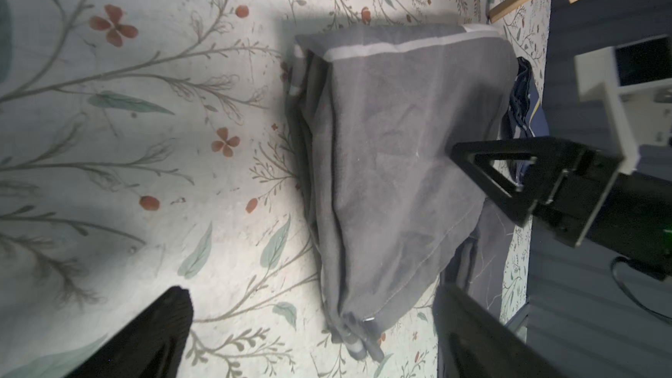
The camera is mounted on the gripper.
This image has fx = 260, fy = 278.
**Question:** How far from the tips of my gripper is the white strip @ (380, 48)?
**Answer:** 5.4 inches, roughly.

